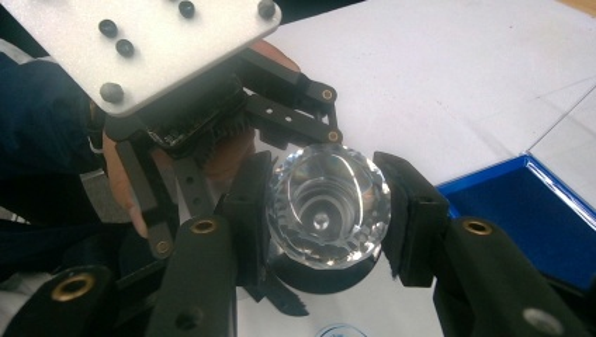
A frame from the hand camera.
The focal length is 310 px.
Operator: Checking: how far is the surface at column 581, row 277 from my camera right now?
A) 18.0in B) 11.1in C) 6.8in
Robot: C
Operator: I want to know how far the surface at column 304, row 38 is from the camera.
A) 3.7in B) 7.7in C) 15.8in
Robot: C
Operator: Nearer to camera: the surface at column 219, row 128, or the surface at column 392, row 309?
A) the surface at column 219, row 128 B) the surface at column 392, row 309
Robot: A
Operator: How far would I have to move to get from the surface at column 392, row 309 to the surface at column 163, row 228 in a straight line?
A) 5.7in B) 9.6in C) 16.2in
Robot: A
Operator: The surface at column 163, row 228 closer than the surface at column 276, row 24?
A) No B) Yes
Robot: A
